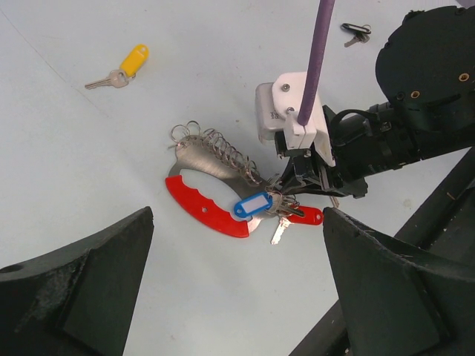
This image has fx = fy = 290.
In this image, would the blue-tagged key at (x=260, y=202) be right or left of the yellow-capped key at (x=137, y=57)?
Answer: right
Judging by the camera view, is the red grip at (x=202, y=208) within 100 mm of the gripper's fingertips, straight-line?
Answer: nope
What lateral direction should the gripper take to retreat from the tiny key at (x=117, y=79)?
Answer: right
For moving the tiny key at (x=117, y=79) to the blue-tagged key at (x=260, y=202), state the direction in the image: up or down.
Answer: down
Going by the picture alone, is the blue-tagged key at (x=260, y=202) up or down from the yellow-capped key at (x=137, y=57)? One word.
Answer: down
